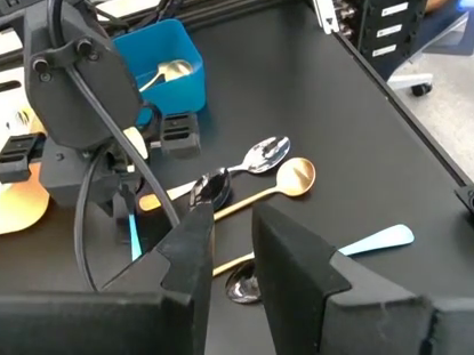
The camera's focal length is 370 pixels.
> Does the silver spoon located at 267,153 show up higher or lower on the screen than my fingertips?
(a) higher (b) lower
(a)
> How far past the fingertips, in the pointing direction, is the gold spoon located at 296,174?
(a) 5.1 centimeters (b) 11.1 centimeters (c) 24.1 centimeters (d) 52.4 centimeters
(c)
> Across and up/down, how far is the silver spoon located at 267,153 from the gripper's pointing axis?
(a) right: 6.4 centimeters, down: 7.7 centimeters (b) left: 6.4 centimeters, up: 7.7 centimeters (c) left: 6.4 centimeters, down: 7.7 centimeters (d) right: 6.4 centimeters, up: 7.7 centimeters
(a)
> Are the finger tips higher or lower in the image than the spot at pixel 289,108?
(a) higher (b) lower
(b)
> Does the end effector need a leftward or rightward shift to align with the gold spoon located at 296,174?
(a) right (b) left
(a)
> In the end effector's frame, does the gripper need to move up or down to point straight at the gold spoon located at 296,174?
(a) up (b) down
(b)
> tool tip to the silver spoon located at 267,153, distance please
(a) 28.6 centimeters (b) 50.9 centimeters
(a)
